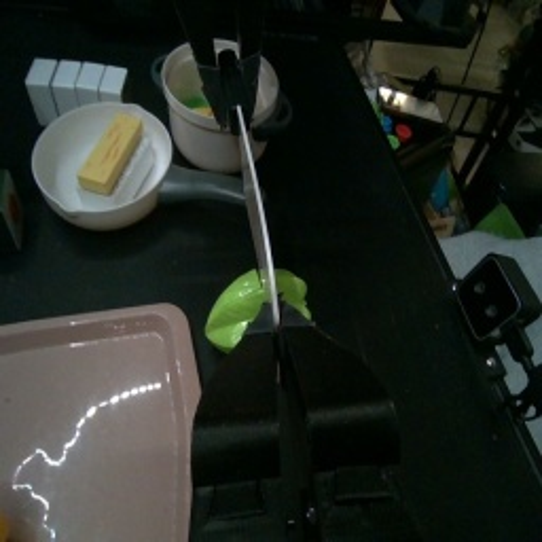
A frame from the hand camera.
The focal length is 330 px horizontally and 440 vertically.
Prompt: Distance from camera to the surface at (246, 310): does it exceed 50 centimeters? Reply YES or NO.
Response: NO

Prompt: Depth reading at the yellow block at (111, 153)?
Response: Around 28.7 centimeters

Prompt: Looking at this photo, what's the depth of the surface at (456, 496)?
Response: Around 22.9 centimeters

Prompt: Distance of the pot at (212, 132) from the lens?
Response: Around 30.5 centimeters

Prompt: Camera distance of the surface at (138, 405)?
Response: Around 22.3 centimeters

Prompt: Which lies at the greater depth: the surface at (168, 521) or the surface at (68, 142)?
Response: The surface at (68, 142)

Prompt: farther from camera: the surface at (64, 498) than the surface at (293, 49)? Reply YES or NO.
Response: NO

Prompt: Please compute the straight-line distance between the yellow block at (111, 153) and the pot at (212, 132).
Response: Around 8.9 centimeters

